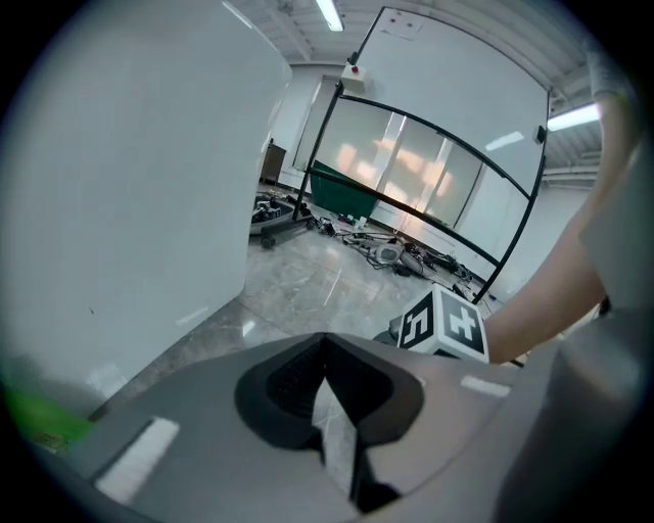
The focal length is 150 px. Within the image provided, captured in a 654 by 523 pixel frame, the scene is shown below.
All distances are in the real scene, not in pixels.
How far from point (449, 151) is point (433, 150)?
0.25m

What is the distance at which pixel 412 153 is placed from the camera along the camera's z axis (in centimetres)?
200.4

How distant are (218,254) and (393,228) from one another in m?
2.63

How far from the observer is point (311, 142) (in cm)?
243.4

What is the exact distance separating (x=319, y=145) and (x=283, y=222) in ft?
1.41

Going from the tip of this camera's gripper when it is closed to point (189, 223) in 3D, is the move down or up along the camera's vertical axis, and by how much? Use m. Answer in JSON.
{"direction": "up", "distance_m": 0.114}

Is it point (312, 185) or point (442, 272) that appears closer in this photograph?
point (442, 272)

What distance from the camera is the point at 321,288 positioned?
56.5 centimetres

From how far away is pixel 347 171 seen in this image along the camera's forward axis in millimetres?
2446

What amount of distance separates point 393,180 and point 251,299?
2721 mm

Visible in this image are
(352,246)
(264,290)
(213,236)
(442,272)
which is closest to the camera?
(213,236)

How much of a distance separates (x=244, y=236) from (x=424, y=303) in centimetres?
36.6

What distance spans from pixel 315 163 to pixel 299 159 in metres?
1.04

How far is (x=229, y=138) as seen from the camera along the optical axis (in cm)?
17.9

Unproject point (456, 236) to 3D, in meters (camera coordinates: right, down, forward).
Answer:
(0.642, -0.126, 0.621)

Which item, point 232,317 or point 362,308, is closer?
point 232,317

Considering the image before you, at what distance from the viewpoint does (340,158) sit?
2401mm

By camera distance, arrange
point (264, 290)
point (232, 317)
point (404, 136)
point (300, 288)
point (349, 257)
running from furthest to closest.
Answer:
point (404, 136) → point (349, 257) → point (300, 288) → point (264, 290) → point (232, 317)

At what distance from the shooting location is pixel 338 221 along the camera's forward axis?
1776 mm

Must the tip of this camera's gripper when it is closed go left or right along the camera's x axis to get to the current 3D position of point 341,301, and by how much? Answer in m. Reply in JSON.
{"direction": "right", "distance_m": 0.049}

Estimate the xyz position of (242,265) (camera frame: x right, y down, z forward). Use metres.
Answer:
(-0.216, 0.008, 0.373)

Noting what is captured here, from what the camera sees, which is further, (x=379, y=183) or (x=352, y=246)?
(x=379, y=183)

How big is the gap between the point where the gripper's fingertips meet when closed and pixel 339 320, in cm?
37.7

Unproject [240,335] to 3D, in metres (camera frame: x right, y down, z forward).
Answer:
(-0.195, 0.169, 0.307)

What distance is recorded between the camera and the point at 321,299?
0.52m

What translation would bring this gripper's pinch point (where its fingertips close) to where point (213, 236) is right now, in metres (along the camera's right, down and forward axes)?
(-0.216, -0.101, 0.136)

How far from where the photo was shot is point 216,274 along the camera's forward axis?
11.39 inches
